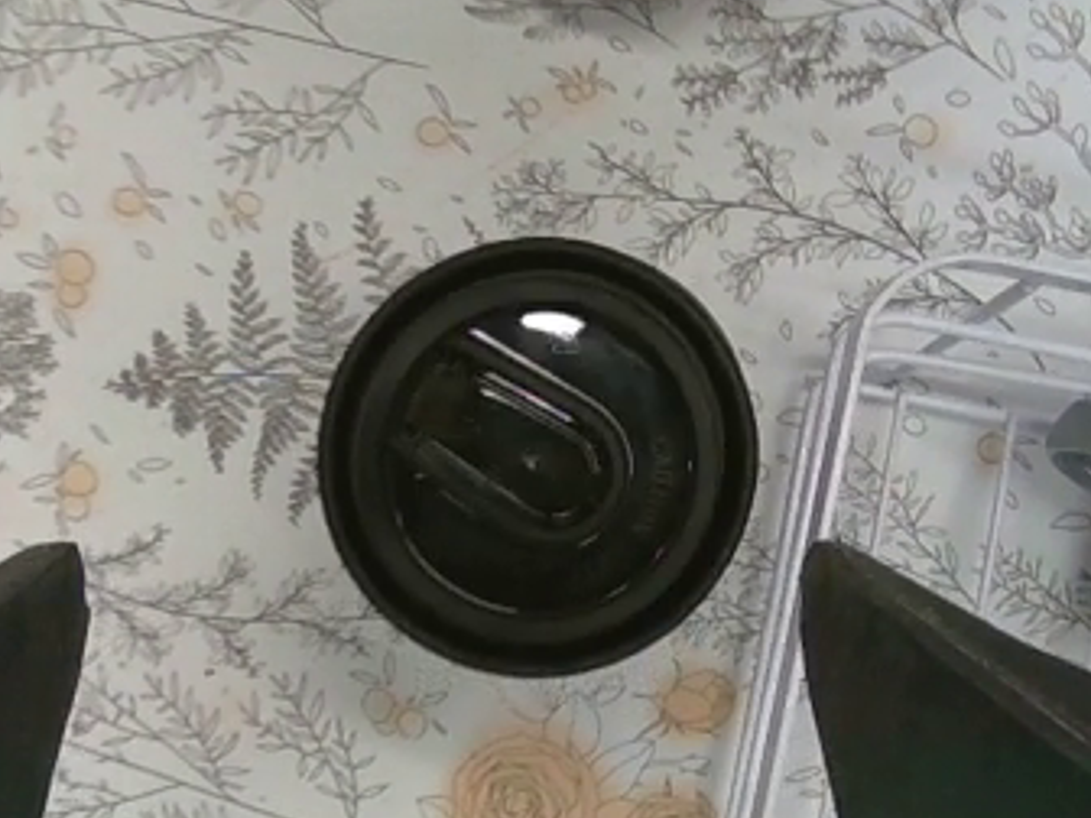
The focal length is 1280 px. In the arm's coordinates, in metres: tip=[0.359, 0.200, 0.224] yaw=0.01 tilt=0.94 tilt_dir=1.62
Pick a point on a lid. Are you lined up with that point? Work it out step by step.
Lid: pixel (537, 436)
Going straight down, the gripper lands at: (473, 544)
Gap right in the picture ≈ 0.012 m
Gap up in the picture ≈ 0.021 m
Picture right, in the arm's axes = (cos(yaw), sin(yaw)) = (cos(0.01), sin(0.01)) = (1.000, 0.010)
Picture up, in the arm's axes = (-sin(yaw), cos(yaw)) = (-0.010, 1.000)
Move = gap right · picture right + gap up · picture up = 0.012 · (1.000, 0.010) + 0.021 · (-0.010, 1.000) = (0.012, 0.021) m
Goal = tip + move = (0.359, 0.200) + (0.012, 0.021) = (0.371, 0.221) m
Length of the move = √(0.012² + 0.021²) = 0.024 m
Lined up (within 0.02 m)? 0.024 ≥ 0.02, so no
